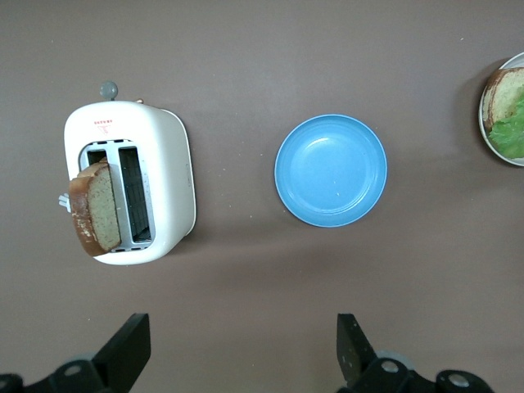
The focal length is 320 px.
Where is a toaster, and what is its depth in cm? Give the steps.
Location: (141, 138)
Edges: (120, 101), (142, 262)
Size in pixels = √((142 − 120)² + (262 − 101)²) = 162 px
Physical size ≈ 21.6 cm
Depth = focal length × physical size ÷ size in pixels = 320 × 21.6 ÷ 162 = 42.7 cm
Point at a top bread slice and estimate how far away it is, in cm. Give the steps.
Location: (92, 196)
Edges: (86, 168), (100, 254)
Size in pixels = √((100 − 86)² + (254 − 168)²) = 87 px
Physical size ≈ 10.4 cm
Depth = focal length × physical size ÷ size in pixels = 320 × 10.4 ÷ 87 = 38.3 cm
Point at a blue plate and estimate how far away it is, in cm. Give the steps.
Location: (332, 164)
Edges: (330, 115), (330, 227)
Size in pixels = 227 − 115 = 112 px
Physical size ≈ 19.9 cm
Depth = focal length × physical size ÷ size in pixels = 320 × 19.9 ÷ 112 = 56.9 cm
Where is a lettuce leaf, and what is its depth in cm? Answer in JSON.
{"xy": [506, 134], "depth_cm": 54.0}
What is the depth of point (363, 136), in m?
0.56
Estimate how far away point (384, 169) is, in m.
0.56
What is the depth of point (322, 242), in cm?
60.3
